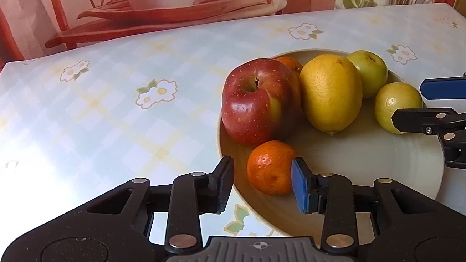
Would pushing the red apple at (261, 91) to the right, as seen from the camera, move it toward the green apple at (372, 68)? yes
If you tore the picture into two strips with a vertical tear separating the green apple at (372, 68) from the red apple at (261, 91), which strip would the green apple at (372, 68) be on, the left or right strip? right
